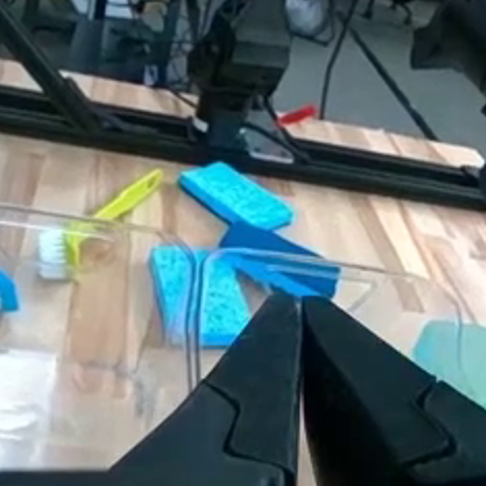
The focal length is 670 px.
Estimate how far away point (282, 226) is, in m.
0.659
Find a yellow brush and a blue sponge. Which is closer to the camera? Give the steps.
Yellow brush: pixel (61, 240), depth: about 50.6 cm
Blue sponge: pixel (236, 199), depth: about 65.6 cm
Compare the depths: 50.6 < 65.6
Answer: yellow brush
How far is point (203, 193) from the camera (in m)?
0.655
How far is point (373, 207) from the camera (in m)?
0.752
